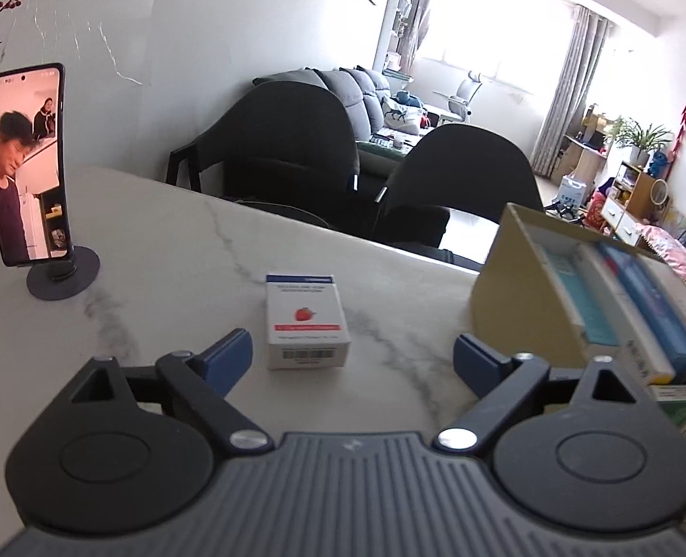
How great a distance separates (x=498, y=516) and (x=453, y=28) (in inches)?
191.91

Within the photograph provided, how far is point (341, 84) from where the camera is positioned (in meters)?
1.733

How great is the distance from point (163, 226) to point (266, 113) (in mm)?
725

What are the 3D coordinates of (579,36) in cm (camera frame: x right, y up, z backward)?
(298.6, 298.8, -295.6)

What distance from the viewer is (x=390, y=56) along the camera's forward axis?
3.519m

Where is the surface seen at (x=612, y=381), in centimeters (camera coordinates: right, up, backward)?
(7.1, -2.9, -7.3)

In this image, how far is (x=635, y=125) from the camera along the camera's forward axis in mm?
2322

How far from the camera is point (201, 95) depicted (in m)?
0.891

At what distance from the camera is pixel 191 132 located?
0.925 meters

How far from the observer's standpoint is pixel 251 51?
3.424 ft

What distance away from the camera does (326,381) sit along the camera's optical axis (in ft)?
0.855

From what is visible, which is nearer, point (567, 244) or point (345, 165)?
point (567, 244)

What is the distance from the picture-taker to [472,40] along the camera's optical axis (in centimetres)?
353.5

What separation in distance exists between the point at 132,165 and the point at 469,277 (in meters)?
0.782

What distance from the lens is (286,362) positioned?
25.6 centimetres

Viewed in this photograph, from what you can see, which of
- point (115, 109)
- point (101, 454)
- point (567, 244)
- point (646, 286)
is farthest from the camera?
point (115, 109)

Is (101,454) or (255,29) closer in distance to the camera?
(101,454)

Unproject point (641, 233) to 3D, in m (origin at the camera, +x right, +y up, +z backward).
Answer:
(2.353, 0.304, -2.070)

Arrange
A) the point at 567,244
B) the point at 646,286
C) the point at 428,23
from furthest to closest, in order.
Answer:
the point at 428,23, the point at 567,244, the point at 646,286

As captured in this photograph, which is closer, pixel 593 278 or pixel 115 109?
pixel 593 278

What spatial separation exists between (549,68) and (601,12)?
1.186 m

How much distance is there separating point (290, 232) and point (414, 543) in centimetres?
39.3

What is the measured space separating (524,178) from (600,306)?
75.1 cm
